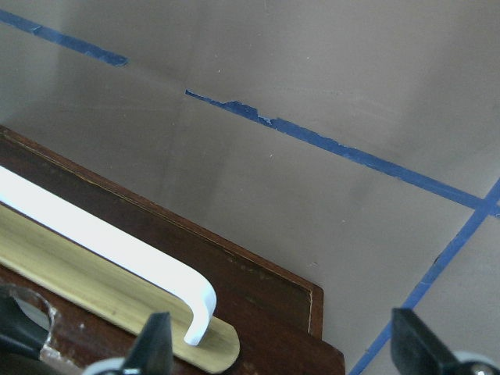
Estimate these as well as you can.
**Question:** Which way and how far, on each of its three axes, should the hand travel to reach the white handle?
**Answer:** Left 79 millimetres / up 34 millimetres / forward 8 millimetres.

